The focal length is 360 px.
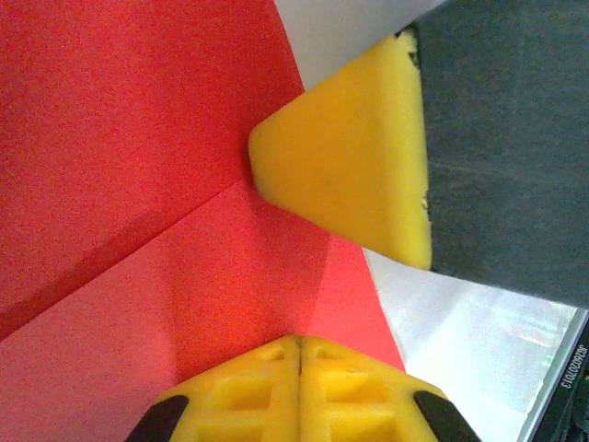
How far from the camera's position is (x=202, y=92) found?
0.070m

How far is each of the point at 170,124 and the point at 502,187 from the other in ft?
0.186

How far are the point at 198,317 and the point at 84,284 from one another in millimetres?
23

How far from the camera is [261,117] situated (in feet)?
0.261

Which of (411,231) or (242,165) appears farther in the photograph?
(242,165)

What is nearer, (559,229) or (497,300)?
(559,229)

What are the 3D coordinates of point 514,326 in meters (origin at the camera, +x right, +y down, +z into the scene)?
(0.119, 0.057, 0.194)

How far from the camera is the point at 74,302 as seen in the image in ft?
0.201

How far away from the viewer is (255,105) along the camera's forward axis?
7.8cm

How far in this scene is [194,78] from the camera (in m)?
0.069

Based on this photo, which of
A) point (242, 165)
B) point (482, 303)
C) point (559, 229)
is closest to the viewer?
point (559, 229)

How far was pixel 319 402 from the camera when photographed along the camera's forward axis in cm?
6.1

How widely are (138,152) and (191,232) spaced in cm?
1.8

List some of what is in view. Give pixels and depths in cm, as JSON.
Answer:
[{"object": "paper", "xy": [138, 138], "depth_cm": 6.4}]

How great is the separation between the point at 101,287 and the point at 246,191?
0.034m

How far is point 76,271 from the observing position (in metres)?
0.061

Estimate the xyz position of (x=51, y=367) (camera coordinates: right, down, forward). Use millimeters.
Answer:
(-41, 25, 60)

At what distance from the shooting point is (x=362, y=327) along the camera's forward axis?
111 millimetres
